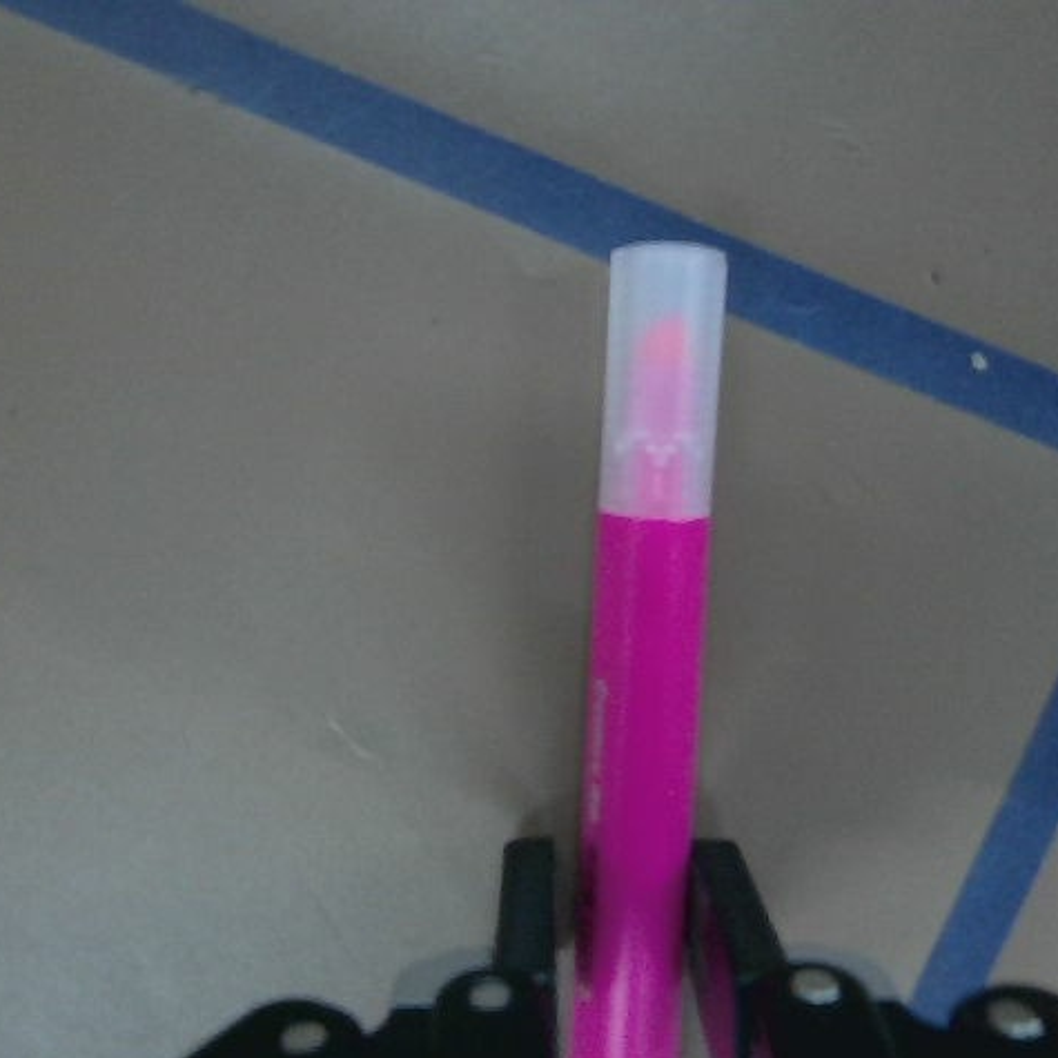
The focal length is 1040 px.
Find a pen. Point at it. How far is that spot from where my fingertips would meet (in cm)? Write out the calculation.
Where the fingertips would meet: at (619, 907), depth ≈ 16.0 cm
Pen: at (664, 283), depth ≈ 13.8 cm
Forward = object depth - fingertip depth = 13.8 - 16.0 = -2.2 cm
Right of the fingertips ≈ 0.4 cm
Down from the fingertips ≈ -9.1 cm
Distance = √(forward² + right² + down²) = √((-2.2)² + 0.4² + (-9.1)²) = 9.4 cm
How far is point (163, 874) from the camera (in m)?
0.15
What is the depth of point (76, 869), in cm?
15.4
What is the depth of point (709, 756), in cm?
15.3
